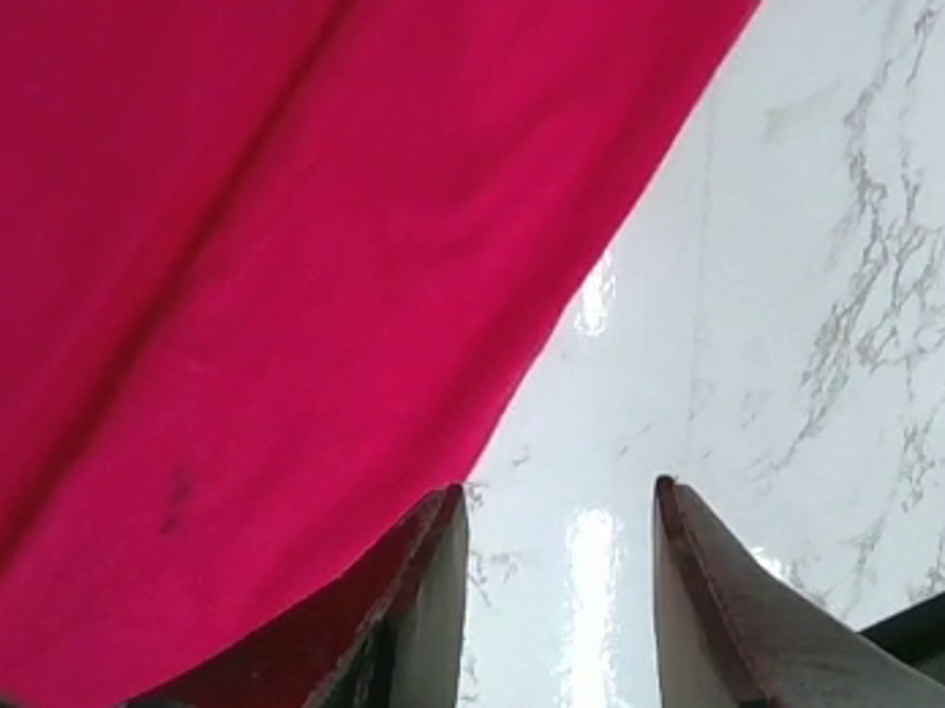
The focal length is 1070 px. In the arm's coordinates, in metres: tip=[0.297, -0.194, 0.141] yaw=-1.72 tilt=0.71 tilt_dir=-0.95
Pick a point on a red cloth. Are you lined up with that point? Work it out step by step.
Red cloth: pixel (142, 126)
Where the gripper would land if lowered straight down: (272, 276)
Offset right in the picture ~ -0.024 m
Offset up in the picture ~ 0.037 m
Picture right, in the arm's axes = (cos(yaw), sin(yaw)) = (cos(-1.72), sin(-1.72)) = (-0.149, -0.989)
Picture up, in the arm's axes = (-sin(yaw), cos(yaw)) = (0.989, -0.149)
Move = offset right * picture right + offset up * picture up = -0.024 * (-0.149, -0.989) + 0.037 * (0.989, -0.149) = (0.040, 0.018) m
New position = tip + move = (0.297, -0.194) + (0.040, 0.018) = (0.337, -0.176) m
Distance to move = sqrt(0.040**2 + 0.018**2) = 0.044 m
Lined up (within 0.02 m)? 0.044 >= 0.02, so no
